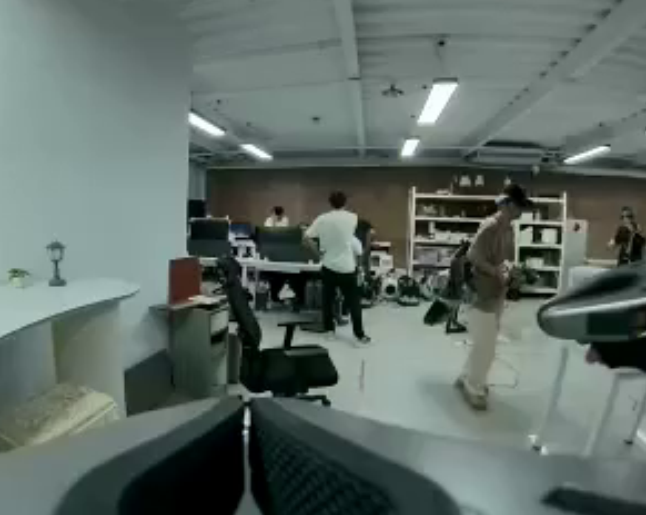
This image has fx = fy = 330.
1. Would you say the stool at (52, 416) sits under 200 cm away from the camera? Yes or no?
Yes
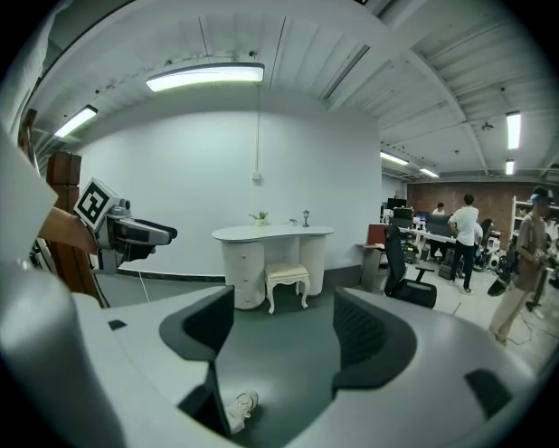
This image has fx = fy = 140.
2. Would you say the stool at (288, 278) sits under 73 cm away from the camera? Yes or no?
No
